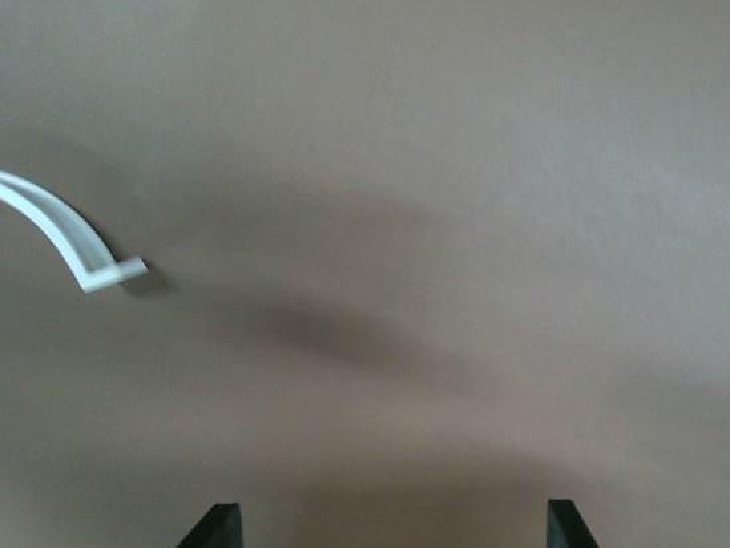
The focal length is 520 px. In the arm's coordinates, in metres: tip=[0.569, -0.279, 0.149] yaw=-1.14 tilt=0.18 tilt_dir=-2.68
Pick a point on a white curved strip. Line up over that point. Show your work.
White curved strip: at (96, 270)
Going straight down, the gripper lands at: (410, 352)
Gap right in the image ≈ -0.171 m
Gap up in the image ≈ 0.057 m
Image right, in the arm's axes = (cos(yaw), sin(yaw)) = (cos(-1.14), sin(-1.14)) = (0.418, -0.909)
Image up, in the arm's axes = (-sin(yaw), cos(yaw)) = (0.909, 0.418)
Move = gap right · image right + gap up · image up = -0.171 · (0.418, -0.909) + 0.057 · (0.909, 0.418) = (-0.020, 0.179) m
Target = tip + move = (0.569, -0.279) + (-0.020, 0.179) = (0.549, -0.100) m
Distance to move = √((-0.020)² + 0.179²) = 0.180 m
Lined up already (within 0.02 m)? 0.180 ≥ 0.02, so no
